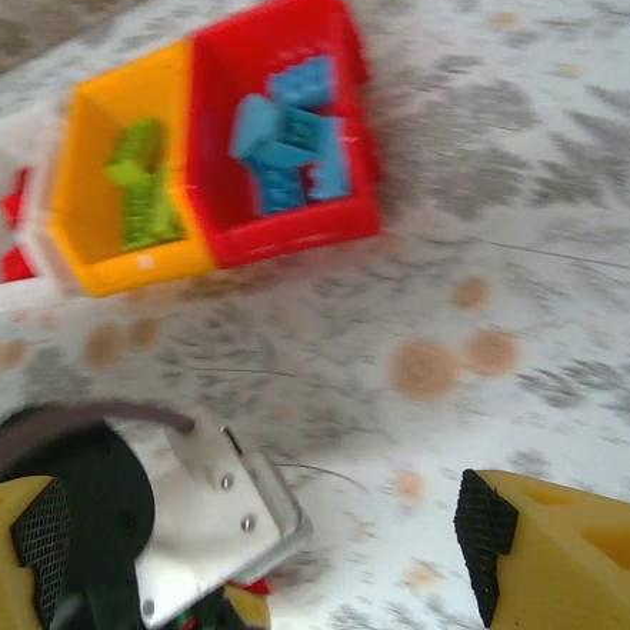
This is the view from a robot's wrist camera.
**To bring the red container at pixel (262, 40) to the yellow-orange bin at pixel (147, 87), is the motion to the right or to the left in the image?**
Left

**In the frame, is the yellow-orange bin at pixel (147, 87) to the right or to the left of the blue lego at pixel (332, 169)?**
Left

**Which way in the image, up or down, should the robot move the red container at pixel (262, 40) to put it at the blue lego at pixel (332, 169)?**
Down

